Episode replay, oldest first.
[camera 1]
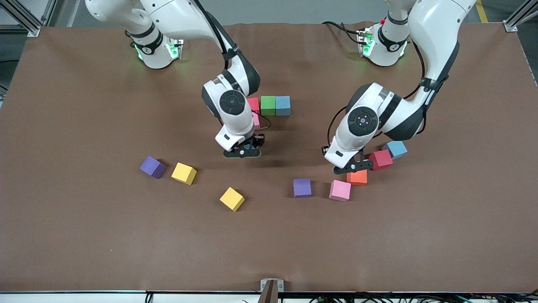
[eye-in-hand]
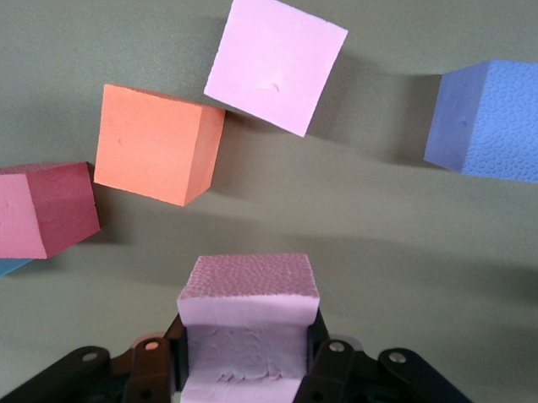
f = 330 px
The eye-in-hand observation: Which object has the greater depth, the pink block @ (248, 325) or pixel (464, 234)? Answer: Pixel (464, 234).
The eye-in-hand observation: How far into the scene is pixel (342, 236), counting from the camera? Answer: 26.1 cm.
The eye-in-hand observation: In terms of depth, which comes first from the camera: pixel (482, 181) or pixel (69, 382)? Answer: Pixel (69, 382).
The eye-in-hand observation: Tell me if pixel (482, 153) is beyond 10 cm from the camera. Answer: Yes.
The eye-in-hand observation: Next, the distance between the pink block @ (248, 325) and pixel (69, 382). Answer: 6.1 cm.
